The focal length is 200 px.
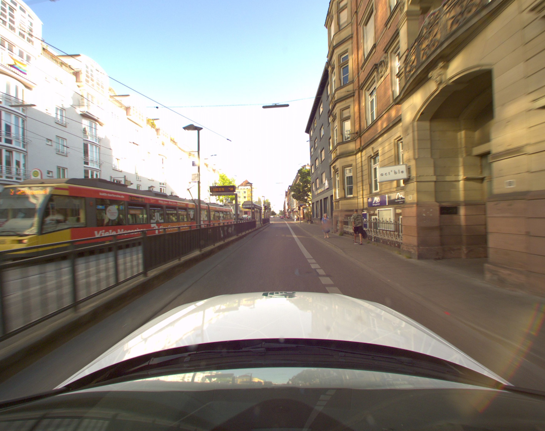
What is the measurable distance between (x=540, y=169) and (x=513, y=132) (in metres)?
0.89

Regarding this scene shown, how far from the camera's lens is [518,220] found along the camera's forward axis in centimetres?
385

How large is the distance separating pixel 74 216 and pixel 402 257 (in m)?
13.5

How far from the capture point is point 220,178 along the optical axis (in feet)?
188

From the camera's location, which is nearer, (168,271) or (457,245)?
(168,271)

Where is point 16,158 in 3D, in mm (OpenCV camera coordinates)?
(-19784, -4180, 15530)

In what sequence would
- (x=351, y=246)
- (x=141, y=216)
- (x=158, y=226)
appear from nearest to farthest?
(x=351, y=246)
(x=141, y=216)
(x=158, y=226)

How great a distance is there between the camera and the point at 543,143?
349cm

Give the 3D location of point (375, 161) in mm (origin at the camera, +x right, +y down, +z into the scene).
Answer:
(5872, -3080, 12070)

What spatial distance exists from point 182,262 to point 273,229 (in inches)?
685

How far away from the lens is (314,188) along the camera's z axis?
31.8 metres

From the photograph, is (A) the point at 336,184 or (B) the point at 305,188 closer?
(A) the point at 336,184

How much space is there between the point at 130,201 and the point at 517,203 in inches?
564

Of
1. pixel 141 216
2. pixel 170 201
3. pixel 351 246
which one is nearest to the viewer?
pixel 351 246

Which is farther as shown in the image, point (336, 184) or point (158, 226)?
point (336, 184)

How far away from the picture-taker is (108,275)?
4619mm

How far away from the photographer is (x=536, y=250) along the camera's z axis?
3601 mm

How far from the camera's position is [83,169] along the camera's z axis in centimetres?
2108

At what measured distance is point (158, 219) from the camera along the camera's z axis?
1344 centimetres

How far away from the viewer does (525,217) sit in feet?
12.3

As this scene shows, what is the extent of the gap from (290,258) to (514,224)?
5572mm

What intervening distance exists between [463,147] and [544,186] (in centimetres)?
399

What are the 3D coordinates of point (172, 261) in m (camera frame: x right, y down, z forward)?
(-2.54, 1.13, 4.98)
